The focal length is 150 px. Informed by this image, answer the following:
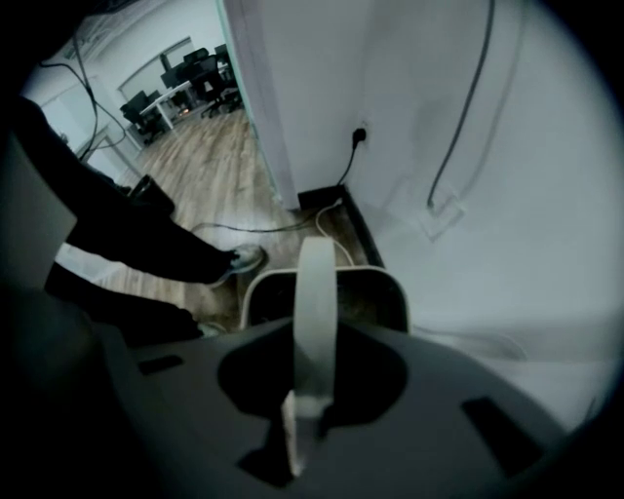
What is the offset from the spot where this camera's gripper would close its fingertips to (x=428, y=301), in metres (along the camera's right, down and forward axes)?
(0.255, 0.067, 0.154)

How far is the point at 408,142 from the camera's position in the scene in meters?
0.213

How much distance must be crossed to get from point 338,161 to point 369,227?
256 millimetres

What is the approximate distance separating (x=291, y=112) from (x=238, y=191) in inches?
22.72

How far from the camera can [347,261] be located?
0.545 m

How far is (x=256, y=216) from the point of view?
0.666 metres

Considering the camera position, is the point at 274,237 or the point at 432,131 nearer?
the point at 432,131

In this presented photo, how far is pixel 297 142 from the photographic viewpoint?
39.0cm

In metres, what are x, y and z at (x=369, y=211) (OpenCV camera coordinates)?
(0.182, -0.113, 0.463)

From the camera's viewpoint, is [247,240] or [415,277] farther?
[247,240]

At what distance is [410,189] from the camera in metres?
0.251

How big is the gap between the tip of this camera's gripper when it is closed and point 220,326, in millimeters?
574

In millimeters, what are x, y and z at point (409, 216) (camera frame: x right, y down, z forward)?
(204, -63, 278)

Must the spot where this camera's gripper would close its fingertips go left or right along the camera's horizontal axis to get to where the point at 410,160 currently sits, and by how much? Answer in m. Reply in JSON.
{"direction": "right", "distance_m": 0.189}

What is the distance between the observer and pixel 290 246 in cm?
59.3

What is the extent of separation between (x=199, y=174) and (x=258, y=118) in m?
0.941

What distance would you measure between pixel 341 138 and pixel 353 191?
202 mm

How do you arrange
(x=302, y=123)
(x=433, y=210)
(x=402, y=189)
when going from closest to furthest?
(x=433, y=210) → (x=402, y=189) → (x=302, y=123)

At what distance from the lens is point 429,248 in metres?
0.240

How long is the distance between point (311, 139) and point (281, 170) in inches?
5.79

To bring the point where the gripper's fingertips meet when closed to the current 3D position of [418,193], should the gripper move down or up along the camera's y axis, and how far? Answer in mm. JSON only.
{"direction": "up", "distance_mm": 153}

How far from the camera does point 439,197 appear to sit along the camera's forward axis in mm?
190

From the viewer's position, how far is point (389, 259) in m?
0.403

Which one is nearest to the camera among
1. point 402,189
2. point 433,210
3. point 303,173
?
point 433,210

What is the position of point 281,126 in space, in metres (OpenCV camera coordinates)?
(-0.090, -0.333, 0.337)

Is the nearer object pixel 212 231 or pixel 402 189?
pixel 402 189

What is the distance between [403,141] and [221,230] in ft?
2.517
